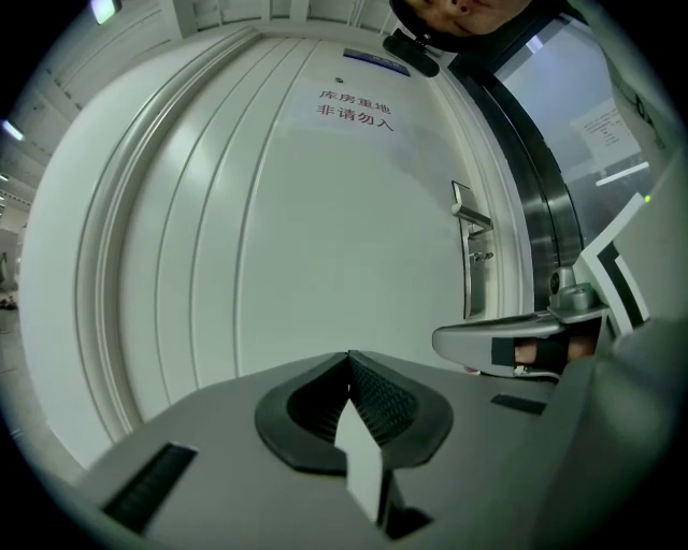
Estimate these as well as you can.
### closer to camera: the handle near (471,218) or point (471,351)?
It looks like point (471,351) is nearer.

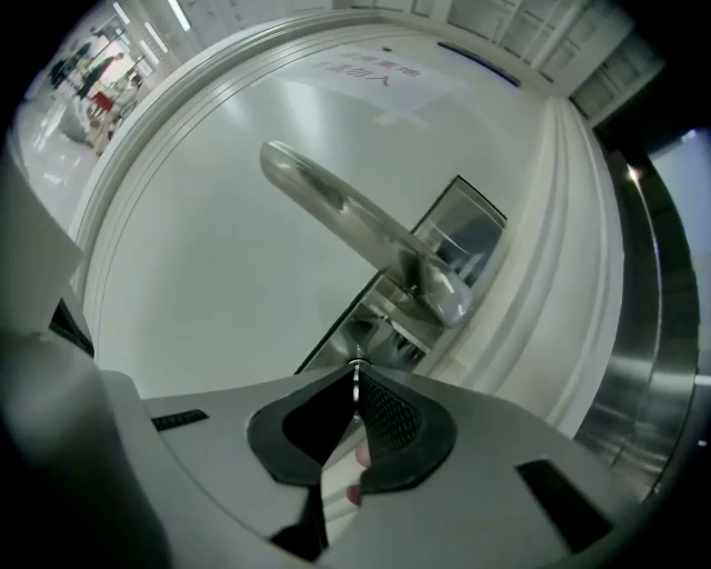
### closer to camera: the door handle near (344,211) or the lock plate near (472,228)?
It looks like the door handle is nearer.

